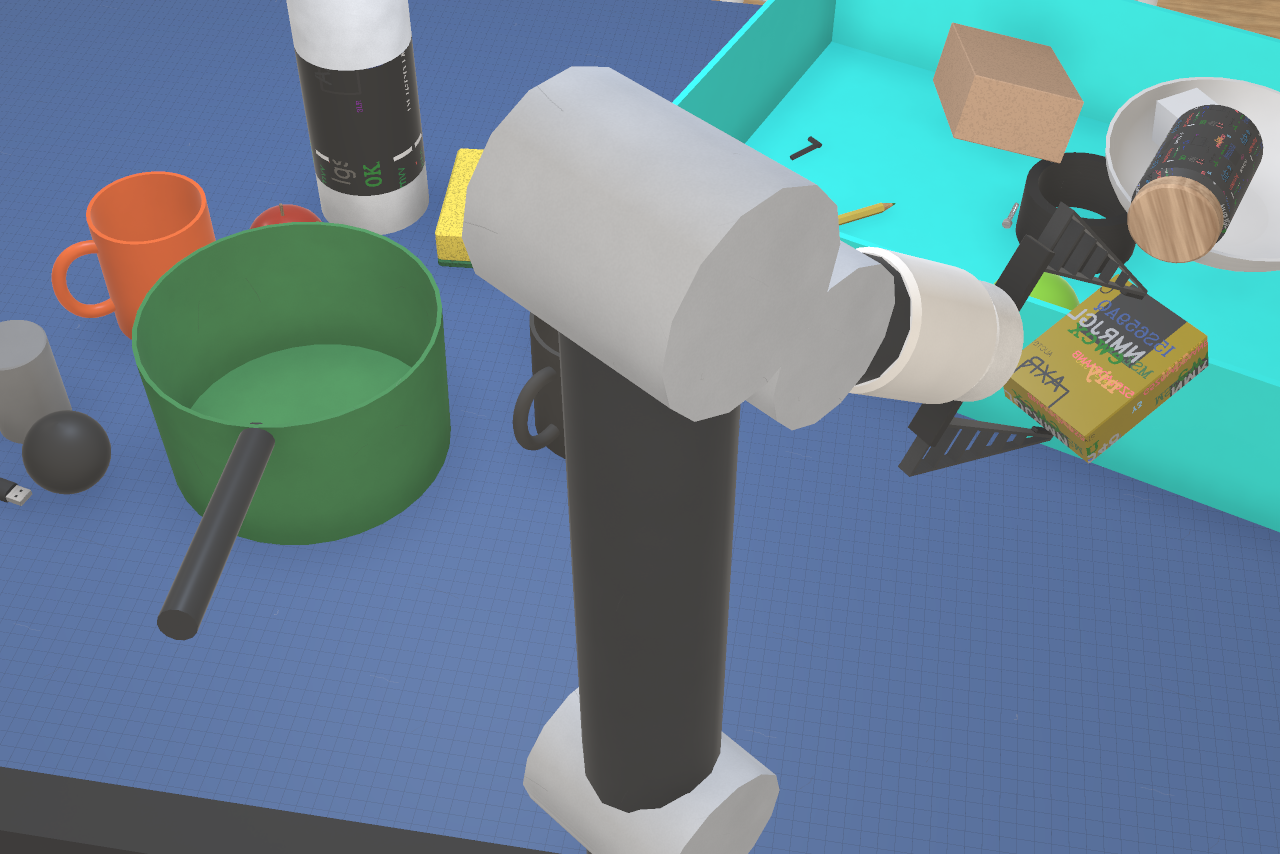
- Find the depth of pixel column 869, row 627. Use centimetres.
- Approximately 102.2 centimeters.
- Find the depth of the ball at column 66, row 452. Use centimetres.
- Approximately 105.6 centimeters.
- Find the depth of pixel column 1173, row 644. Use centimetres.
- Approximately 101.5 centimeters.
